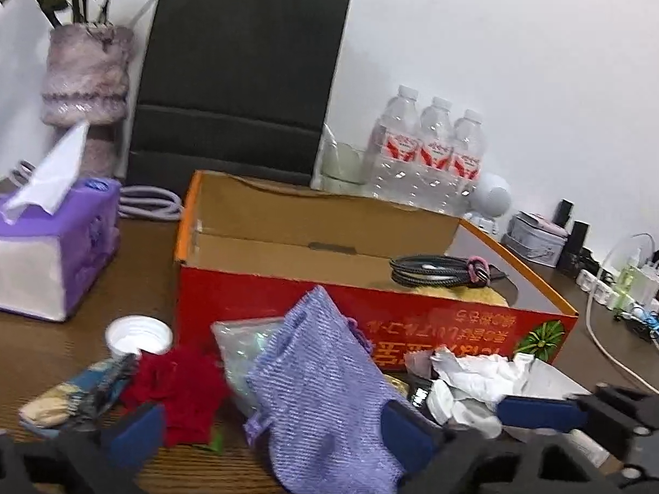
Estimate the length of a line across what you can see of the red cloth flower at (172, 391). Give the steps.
Actual size ~ 4.6 cm
Edges: (132, 376), (218, 409)
Size in the image = sqrt((218 - 132)**2 + (409 - 376)**2) = 92 px
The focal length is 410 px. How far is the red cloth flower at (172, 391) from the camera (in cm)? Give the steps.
Distance from the camera = focal length * actual size / size in the image = 410 * 4.6 / 92 = 20.5 cm
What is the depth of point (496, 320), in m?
0.258
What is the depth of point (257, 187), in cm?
41.1
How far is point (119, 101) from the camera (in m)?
0.475
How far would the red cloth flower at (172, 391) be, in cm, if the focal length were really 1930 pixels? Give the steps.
Distance from the camera = focal length * actual size / size in the image = 1930 * 4.6 / 92 = 96.5 cm
